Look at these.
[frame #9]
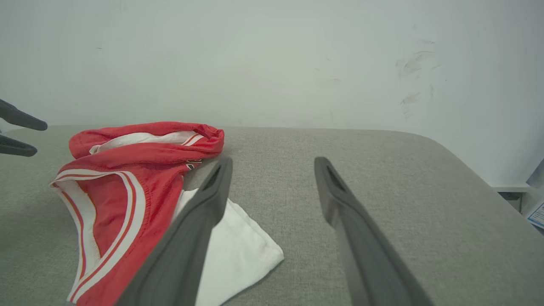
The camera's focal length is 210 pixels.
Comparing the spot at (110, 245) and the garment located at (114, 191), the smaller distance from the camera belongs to the spot at (110, 245).
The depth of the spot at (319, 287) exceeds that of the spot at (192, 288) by 121 mm.
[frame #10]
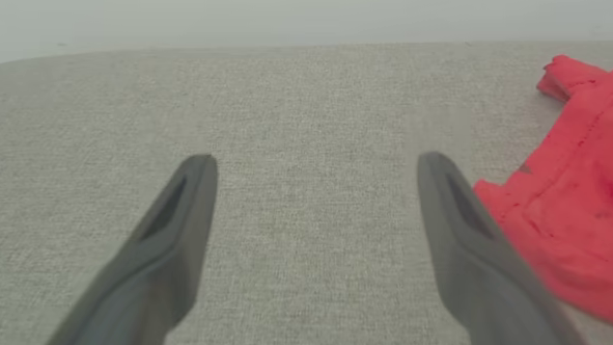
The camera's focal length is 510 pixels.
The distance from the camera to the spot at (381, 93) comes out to 341 mm.
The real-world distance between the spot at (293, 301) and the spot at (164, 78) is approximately 242 mm.
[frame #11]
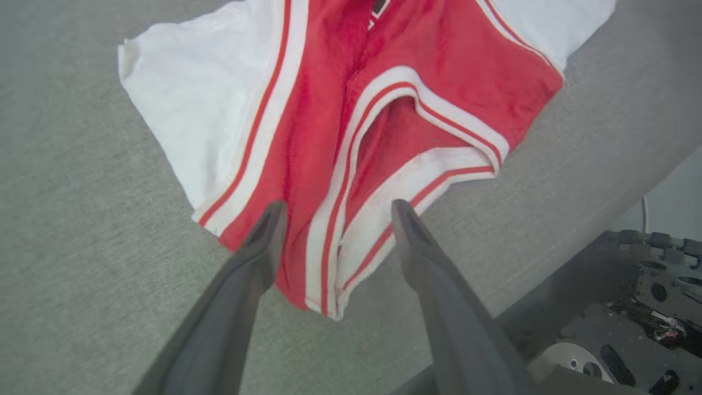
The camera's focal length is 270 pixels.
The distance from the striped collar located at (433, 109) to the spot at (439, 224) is 69 mm.
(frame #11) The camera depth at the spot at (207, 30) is 177 mm.
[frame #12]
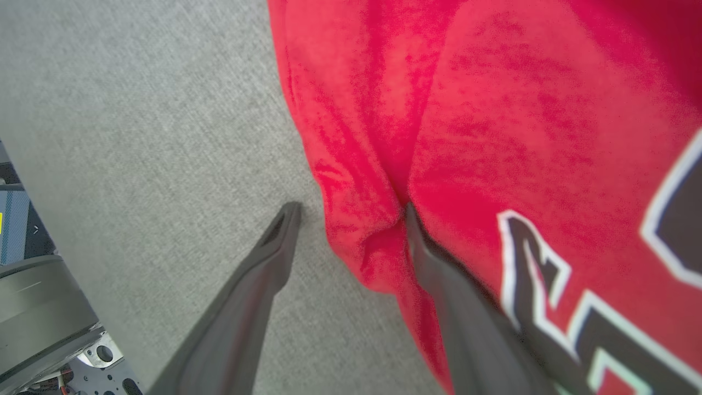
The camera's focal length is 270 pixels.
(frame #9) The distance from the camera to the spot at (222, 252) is 206 mm.
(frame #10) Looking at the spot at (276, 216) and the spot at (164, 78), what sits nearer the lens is the spot at (276, 216).
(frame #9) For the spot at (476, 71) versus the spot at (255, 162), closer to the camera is the spot at (255, 162).
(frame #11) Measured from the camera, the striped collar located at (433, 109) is 162 mm away.
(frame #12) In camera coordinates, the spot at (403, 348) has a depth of 98 mm.
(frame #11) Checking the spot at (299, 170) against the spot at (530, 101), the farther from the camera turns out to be the spot at (530, 101).
